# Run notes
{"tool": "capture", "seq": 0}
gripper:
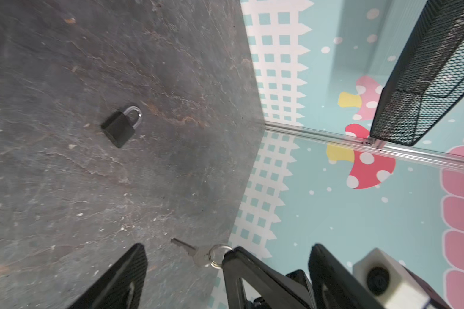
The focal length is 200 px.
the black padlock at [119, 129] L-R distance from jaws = 12.6 centimetres to the left
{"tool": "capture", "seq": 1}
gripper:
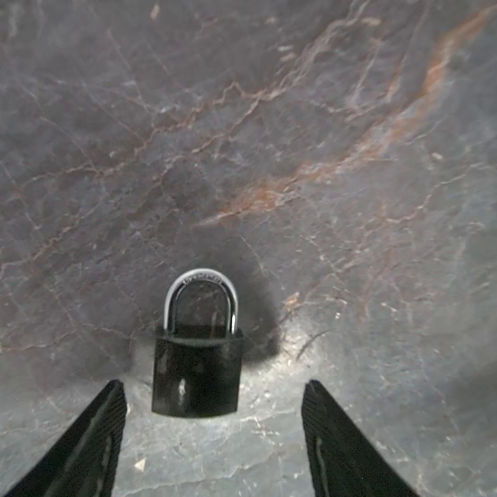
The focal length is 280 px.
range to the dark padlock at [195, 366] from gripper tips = 1.2 centimetres
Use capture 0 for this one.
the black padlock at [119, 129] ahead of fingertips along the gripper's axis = 16.0 centimetres
